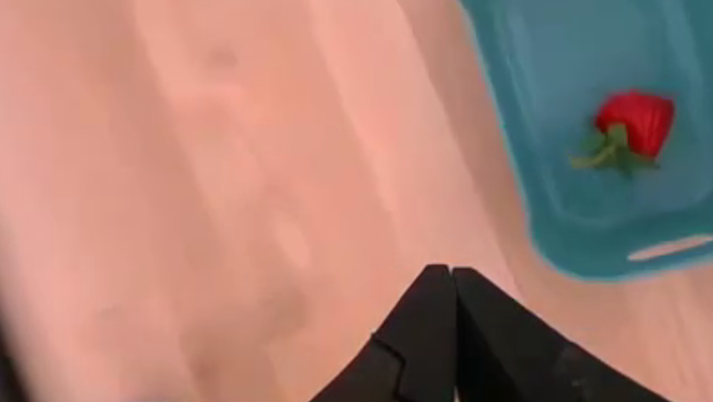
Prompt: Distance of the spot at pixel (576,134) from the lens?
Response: 27.3 centimeters.

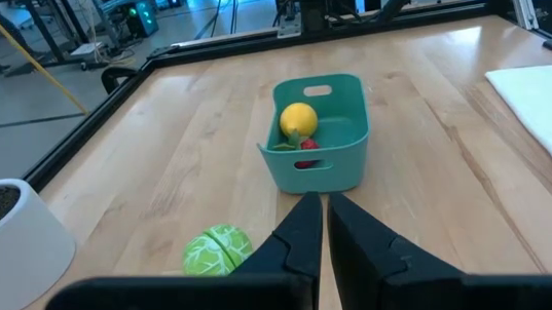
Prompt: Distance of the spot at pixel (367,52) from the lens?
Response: 59.8 centimeters.

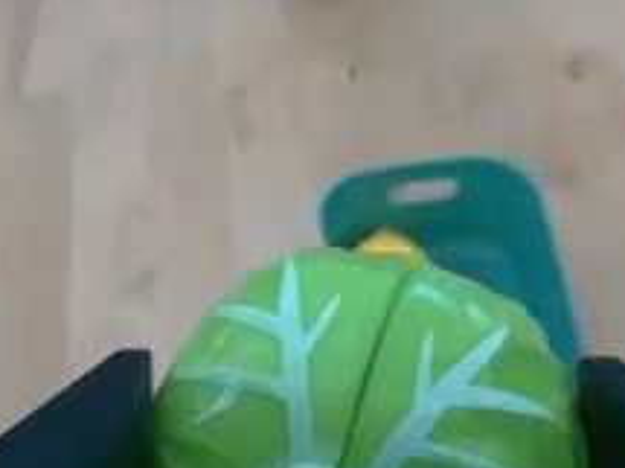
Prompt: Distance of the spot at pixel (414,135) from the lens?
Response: 54.9 centimeters.

